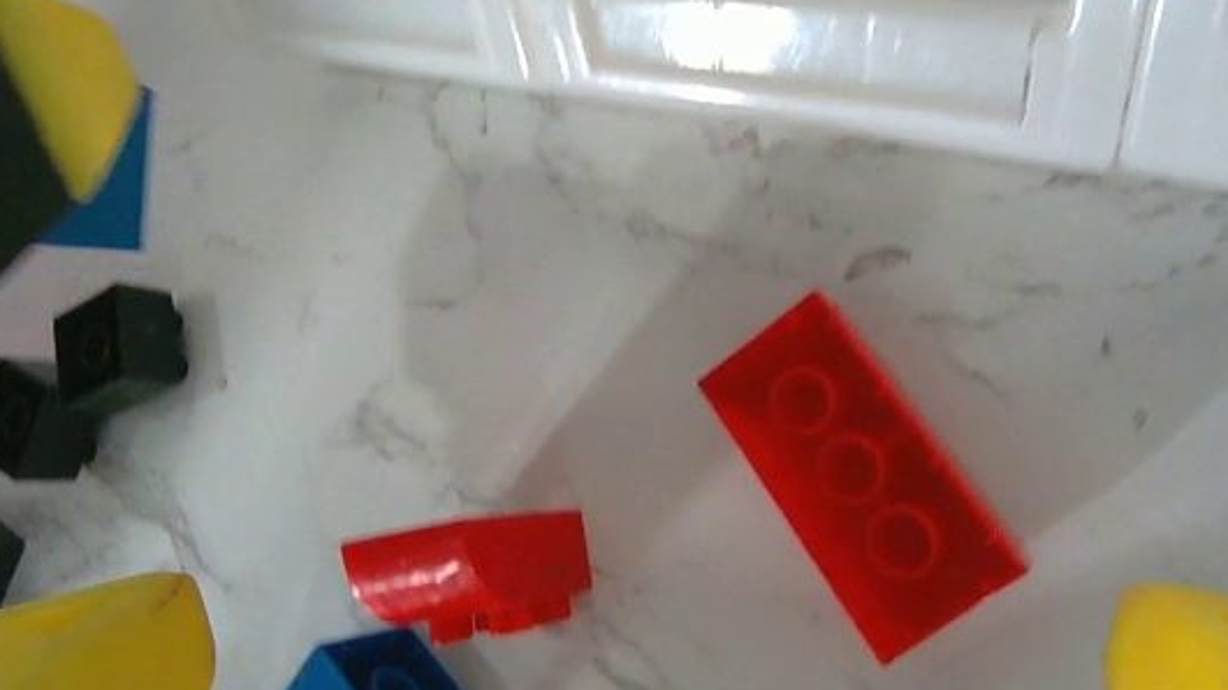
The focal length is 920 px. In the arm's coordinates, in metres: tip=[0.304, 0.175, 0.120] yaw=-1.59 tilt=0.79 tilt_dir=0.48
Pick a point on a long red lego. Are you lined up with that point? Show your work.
Long red lego: at (863, 480)
Going straight down, the gripper lands at: (863, 573)
Gap right in the image ≈ 0.001 m
Gap up in the image ≈ 0.017 m
Image right, in the arm's axes = (cos(yaw), sin(yaw)) = (cos(-1.59), sin(-1.59)) = (-0.019, -1.000)
Image up, in the arm's axes = (-sin(yaw), cos(yaw)) = (1.000, -0.019)
Move = gap right * image right + gap up * image up = 0.001 * (-0.019, -1.000) + 0.017 * (1.000, -0.019) = (0.017, -0.001) m
Target = tip + move = (0.304, 0.175) + (0.017, -0.001) = (0.321, 0.174) m
Length of the move = sqrt(0.017^2 + (-0.001)^2) = 0.017 m
Lined up (within 0.02 m)? 0.017 < 0.02, so yes
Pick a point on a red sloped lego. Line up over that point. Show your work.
Red sloped lego: at (471, 568)
Going straight down, the gripper lands at: (863, 573)
Gap right in the image ≈ -0.071 m
Gap up in the image ≈ 0.000 m
Image right, in the arm's axes = (cos(yaw), sin(yaw)) = (cos(-1.59), sin(-1.59)) = (-0.019, -1.000)
Image up, in the arm's axes = (-sin(yaw), cos(yaw)) = (1.000, -0.019)
Move = gap right * image right + gap up * image up = -0.071 * (-0.019, -1.000) + 0.000 * (1.000, -0.019) = (0.001, 0.071) m
Target = tip + move = (0.304, 0.175) + (0.001, 0.071) = (0.305, 0.246) m
Length of the move = sqrt(0.001^2 + 0.071^2) = 0.071 m
Lined up already (within 0.02 m)? 0.071 >= 0.02, so no
